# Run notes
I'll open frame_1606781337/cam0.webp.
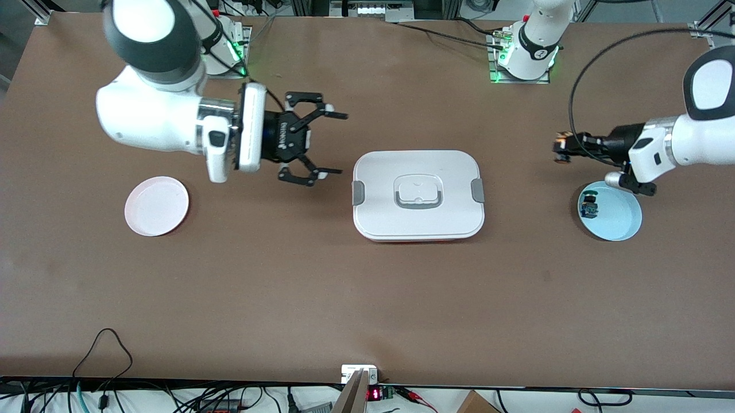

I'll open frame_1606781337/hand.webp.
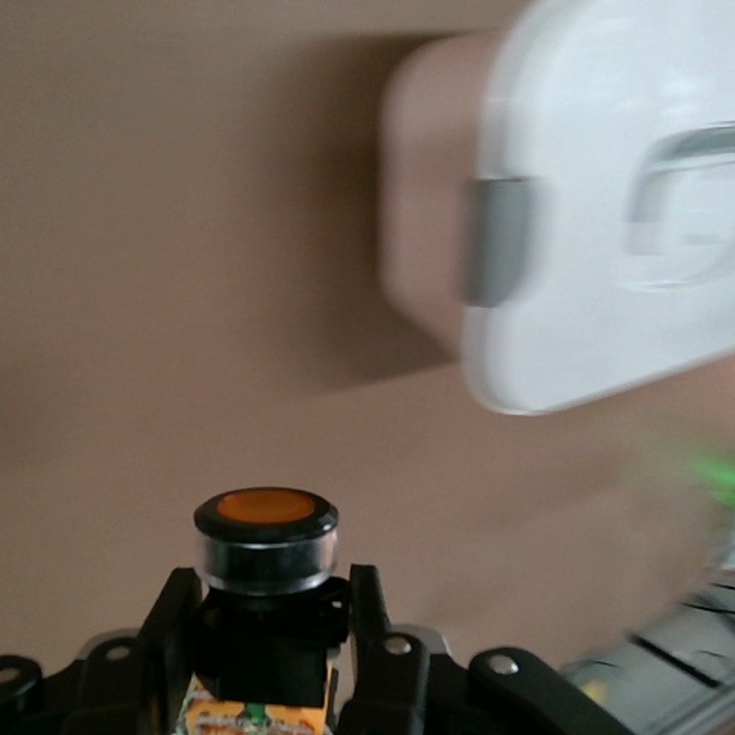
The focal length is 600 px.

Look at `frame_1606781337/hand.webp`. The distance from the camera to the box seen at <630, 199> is 33.9 cm.
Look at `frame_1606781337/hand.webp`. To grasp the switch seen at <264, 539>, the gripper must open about 3.0 cm.
